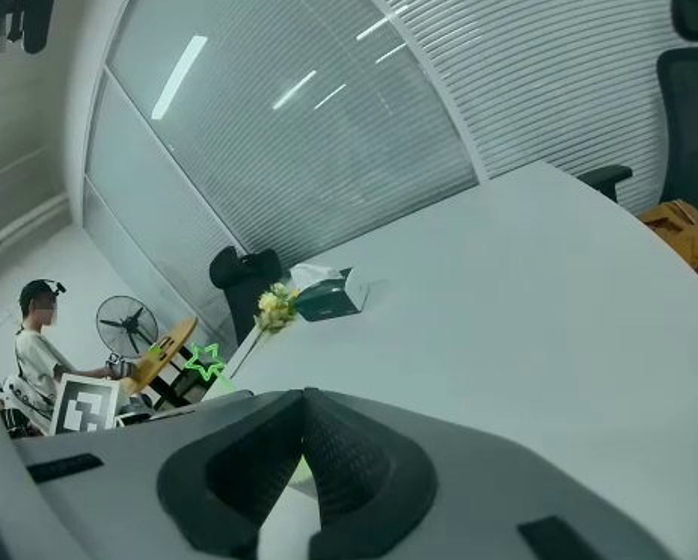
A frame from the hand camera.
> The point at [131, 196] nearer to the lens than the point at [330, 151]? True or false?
false
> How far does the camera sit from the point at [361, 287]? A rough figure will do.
It's roughly 0.52 m from the lens.
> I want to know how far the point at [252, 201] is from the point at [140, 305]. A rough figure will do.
That's roughly 2.09 m.
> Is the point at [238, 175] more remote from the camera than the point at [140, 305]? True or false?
false
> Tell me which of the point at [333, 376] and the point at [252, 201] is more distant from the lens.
The point at [252, 201] lies farther out.
